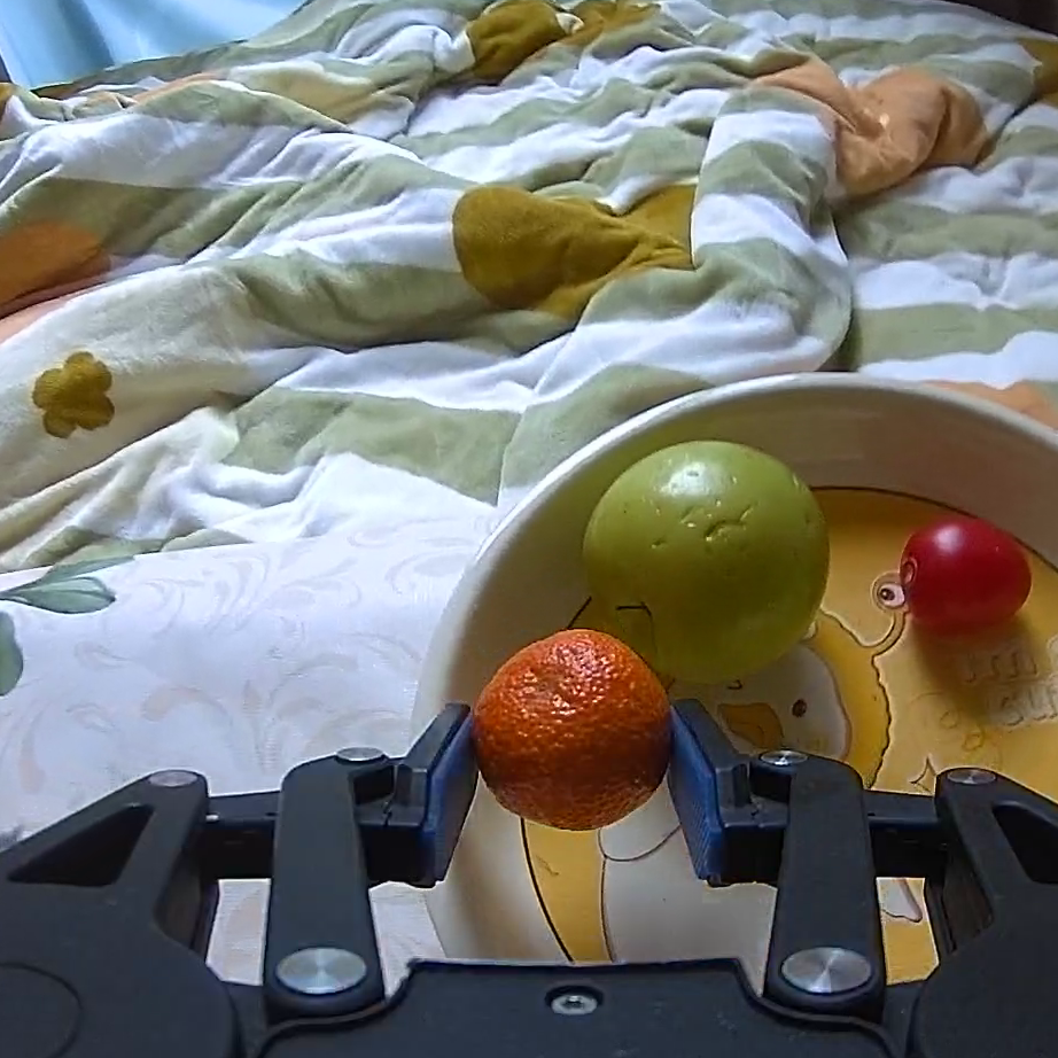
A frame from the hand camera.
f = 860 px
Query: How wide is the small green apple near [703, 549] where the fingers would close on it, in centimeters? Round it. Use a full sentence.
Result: The real width of the small green apple near [703, 549] is roughly 5 centimeters.
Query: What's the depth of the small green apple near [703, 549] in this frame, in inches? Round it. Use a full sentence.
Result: Measured from the camera, the small green apple near [703, 549] is 7 inches away.
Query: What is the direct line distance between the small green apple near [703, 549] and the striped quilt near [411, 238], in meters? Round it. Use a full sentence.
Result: The Euclidean distance from the small green apple near [703, 549] to the striped quilt near [411, 238] measures 0.46 meters.
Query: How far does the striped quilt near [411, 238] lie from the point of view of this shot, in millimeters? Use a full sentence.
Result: Along the camera's viewing axis, the striped quilt near [411, 238] is 564 millimeters out.
